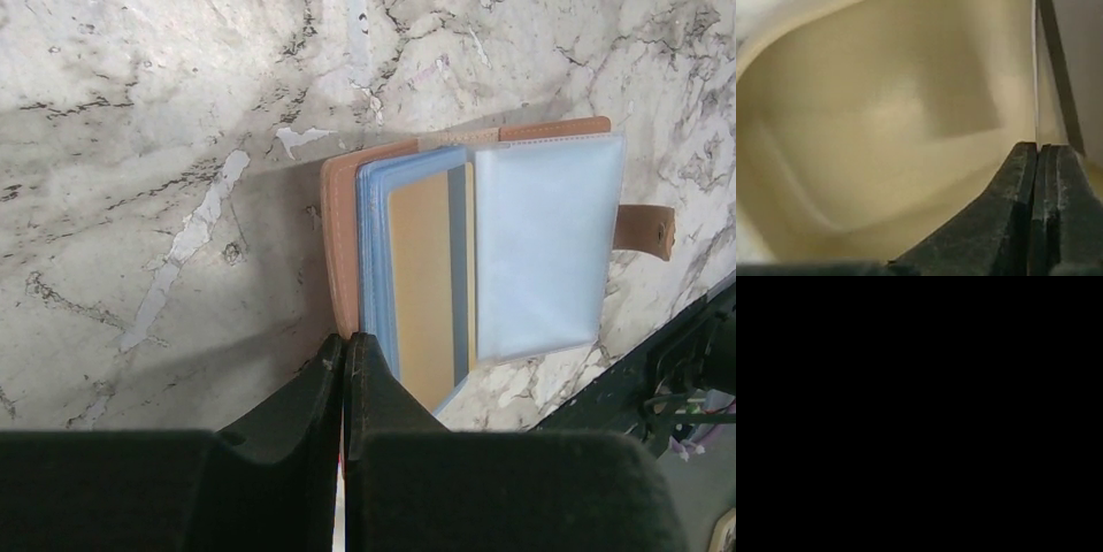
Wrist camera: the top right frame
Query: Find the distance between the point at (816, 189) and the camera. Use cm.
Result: About 22.7 centimeters.
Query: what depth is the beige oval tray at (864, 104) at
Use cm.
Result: About 22.0 centimeters.
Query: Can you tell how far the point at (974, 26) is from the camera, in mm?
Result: About 217 millimeters.
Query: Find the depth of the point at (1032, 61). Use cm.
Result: About 22.3 centimeters.
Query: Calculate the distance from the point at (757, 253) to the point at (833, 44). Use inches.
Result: About 3.0 inches.
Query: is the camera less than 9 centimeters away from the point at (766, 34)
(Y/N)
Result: N.
